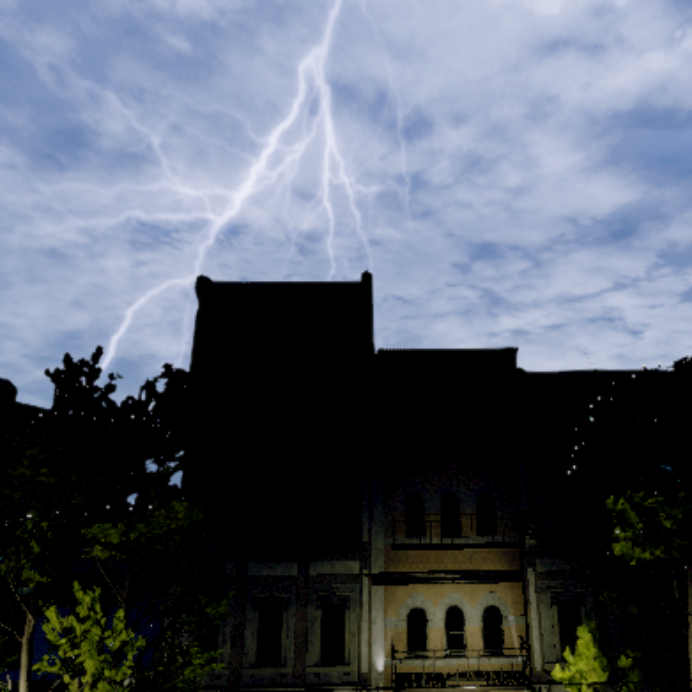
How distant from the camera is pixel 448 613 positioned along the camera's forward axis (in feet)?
51.0

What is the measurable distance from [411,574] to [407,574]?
0.09 metres

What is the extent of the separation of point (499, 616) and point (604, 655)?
3473 millimetres

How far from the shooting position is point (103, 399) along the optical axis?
13.0 metres

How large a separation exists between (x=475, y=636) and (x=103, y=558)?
30.4 feet

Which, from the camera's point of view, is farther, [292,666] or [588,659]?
[292,666]

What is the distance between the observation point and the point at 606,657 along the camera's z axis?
12.3 m

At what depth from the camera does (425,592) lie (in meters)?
15.6

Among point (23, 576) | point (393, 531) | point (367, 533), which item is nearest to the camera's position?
point (23, 576)

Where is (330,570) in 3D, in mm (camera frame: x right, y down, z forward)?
(-286, 5930, 15732)

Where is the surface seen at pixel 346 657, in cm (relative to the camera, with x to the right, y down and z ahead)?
(14, 790, 1531)

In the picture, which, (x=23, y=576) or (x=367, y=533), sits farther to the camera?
(x=367, y=533)

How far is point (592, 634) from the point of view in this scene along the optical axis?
491 inches

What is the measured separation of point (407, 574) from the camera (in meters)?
15.5

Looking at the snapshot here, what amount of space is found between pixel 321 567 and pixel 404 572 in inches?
86.7

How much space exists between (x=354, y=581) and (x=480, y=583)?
3338 millimetres

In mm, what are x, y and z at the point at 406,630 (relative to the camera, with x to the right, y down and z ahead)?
(1689, 7384, 15393)

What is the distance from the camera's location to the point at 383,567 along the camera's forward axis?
15.6 meters

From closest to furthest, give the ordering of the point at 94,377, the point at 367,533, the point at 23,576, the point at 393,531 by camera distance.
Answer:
the point at 23,576, the point at 94,377, the point at 393,531, the point at 367,533

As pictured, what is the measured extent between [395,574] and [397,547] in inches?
53.0

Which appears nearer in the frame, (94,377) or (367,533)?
(94,377)

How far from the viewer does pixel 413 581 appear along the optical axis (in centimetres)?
1561

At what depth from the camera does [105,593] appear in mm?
16127
